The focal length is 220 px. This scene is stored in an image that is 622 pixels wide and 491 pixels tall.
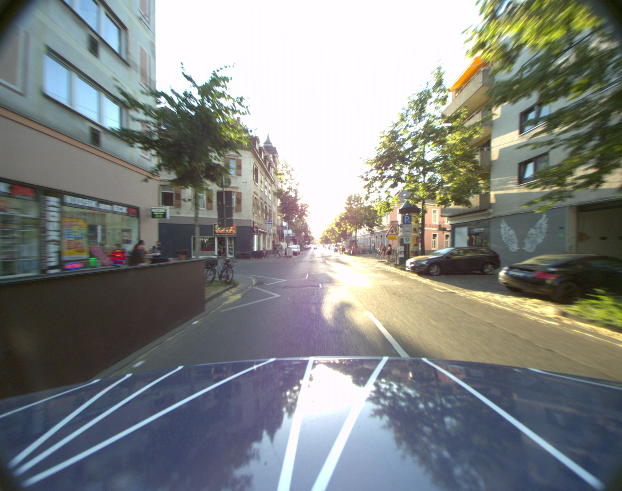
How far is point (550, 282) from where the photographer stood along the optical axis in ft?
19.5

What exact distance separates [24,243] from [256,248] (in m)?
21.6

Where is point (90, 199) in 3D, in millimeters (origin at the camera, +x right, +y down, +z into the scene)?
(-6896, -1506, 6795)

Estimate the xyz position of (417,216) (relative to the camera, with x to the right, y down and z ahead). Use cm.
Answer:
(794, -241, 1652)

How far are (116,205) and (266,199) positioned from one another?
24521mm

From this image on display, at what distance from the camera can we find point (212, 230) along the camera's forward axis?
22391 mm

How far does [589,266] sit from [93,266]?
1452 centimetres

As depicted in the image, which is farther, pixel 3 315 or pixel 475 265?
pixel 475 265

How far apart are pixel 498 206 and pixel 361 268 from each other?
995 centimetres

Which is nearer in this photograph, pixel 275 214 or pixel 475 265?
pixel 475 265

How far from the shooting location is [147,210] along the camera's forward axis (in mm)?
9128

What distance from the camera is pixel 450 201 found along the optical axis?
478 inches

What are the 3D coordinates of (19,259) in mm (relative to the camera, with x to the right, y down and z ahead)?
(-6962, 276, 5197)

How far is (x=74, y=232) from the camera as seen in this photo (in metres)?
6.42

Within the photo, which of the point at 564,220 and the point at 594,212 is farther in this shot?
the point at 564,220

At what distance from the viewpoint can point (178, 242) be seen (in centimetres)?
2122

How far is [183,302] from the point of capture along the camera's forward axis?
4.37m

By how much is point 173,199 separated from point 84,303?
22052 millimetres

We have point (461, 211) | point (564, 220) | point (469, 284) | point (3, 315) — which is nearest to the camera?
point (3, 315)

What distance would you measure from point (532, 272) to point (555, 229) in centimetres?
776

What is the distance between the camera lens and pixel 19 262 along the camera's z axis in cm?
545

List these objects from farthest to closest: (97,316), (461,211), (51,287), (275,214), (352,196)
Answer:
(275,214)
(352,196)
(461,211)
(51,287)
(97,316)

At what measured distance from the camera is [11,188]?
5.02m
